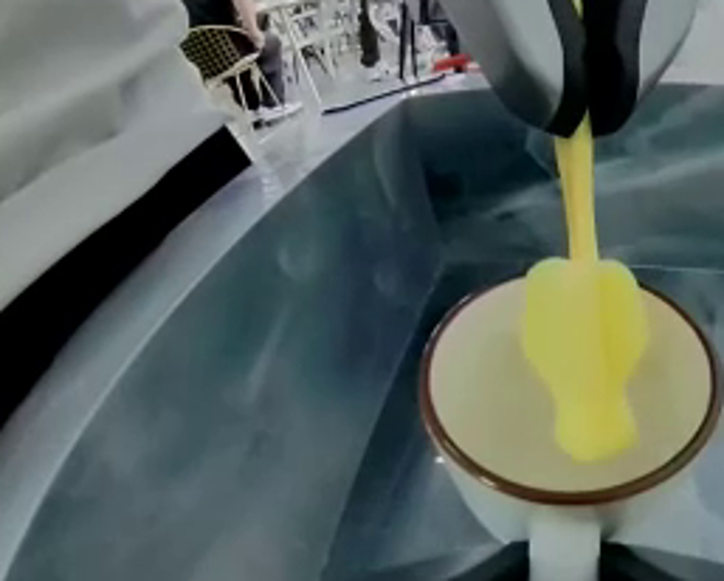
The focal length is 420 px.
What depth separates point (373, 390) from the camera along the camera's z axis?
0.222m

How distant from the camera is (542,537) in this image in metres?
0.084

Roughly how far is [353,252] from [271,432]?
9.0 centimetres

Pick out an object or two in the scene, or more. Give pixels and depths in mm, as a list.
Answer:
- yellow brush (578, 356): 100 mm
- cup (480, 432): 104 mm

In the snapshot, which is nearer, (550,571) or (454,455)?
(550,571)

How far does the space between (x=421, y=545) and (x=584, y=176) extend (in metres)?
0.159

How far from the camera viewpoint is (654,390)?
0.297 ft

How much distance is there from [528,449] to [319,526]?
115 millimetres

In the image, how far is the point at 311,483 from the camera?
174 millimetres

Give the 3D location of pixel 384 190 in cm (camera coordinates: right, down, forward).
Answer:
(1.0, -5.3, 23.5)

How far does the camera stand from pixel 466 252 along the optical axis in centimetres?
29.8

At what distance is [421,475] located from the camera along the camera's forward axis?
19.1 centimetres

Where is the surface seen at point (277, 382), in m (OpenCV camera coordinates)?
(-0.031, 0.032, 0.164)

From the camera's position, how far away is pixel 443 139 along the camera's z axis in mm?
257

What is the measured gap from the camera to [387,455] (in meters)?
0.206

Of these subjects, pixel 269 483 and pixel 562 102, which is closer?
pixel 562 102

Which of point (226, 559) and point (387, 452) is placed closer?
point (226, 559)

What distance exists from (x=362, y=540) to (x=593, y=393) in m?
0.132
